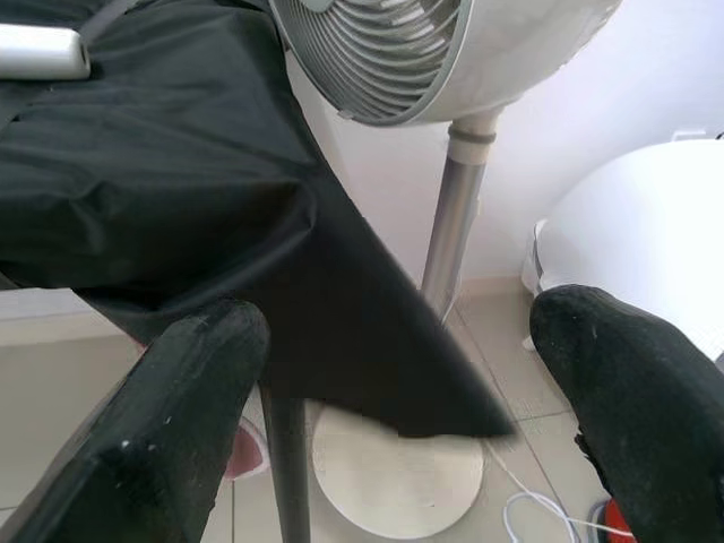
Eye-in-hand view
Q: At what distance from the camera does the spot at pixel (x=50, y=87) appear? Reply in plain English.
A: The picture puts the spot at pixel (x=50, y=87) at a depth of 0.257 meters.
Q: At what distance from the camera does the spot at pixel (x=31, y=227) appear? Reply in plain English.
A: The picture puts the spot at pixel (x=31, y=227) at a depth of 0.192 meters.
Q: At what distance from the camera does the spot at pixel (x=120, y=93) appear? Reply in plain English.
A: The picture puts the spot at pixel (x=120, y=93) at a depth of 0.250 meters.
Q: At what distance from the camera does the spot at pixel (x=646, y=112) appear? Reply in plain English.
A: The picture puts the spot at pixel (x=646, y=112) at a depth of 0.909 meters.
